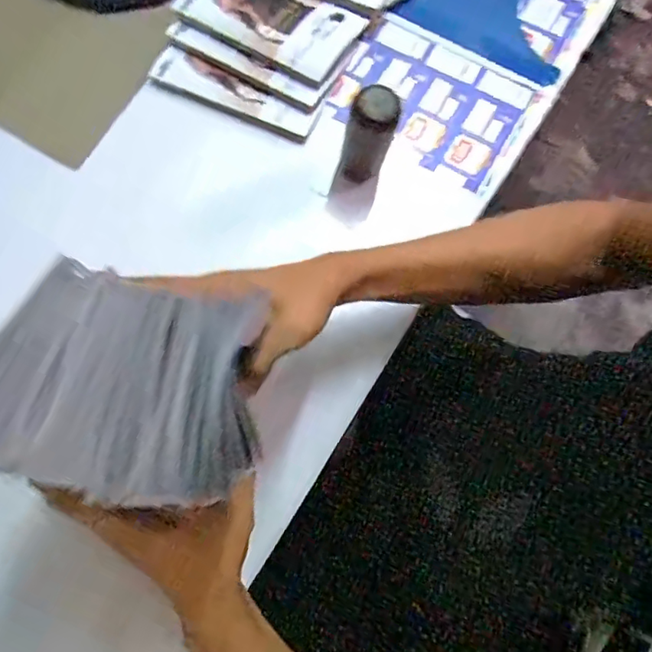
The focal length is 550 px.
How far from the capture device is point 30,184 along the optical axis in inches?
20.08

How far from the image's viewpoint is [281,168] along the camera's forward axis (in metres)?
0.54

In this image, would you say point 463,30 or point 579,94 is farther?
point 579,94

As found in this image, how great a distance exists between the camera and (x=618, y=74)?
1369mm

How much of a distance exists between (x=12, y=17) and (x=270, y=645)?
65.1cm

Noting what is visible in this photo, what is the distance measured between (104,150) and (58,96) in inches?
6.09

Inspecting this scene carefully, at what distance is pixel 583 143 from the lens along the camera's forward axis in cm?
144.3

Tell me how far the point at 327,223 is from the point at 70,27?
36.1 cm

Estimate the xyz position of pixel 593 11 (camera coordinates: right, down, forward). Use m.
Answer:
(0.279, -0.333, 0.593)

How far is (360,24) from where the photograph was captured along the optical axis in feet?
1.79

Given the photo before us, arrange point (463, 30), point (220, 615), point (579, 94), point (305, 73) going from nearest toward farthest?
point (220, 615)
point (305, 73)
point (463, 30)
point (579, 94)

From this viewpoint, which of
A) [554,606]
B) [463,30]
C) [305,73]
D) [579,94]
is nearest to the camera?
[554,606]

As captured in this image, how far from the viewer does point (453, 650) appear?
0.39m

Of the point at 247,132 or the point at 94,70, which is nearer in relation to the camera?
the point at 247,132

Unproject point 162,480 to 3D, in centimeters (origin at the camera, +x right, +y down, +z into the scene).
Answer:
(-7.7, 7.2, 25.1)

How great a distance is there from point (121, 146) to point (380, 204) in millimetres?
269

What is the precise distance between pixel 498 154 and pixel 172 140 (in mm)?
325

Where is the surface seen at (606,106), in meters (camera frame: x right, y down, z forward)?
(0.683, -0.544, 1.401)

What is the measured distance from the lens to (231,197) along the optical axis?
1.821ft

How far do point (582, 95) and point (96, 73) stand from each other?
122.9 cm

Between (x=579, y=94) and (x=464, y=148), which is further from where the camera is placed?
(x=579, y=94)

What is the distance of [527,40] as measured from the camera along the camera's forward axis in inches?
22.92

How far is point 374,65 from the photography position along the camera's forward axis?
56.2cm
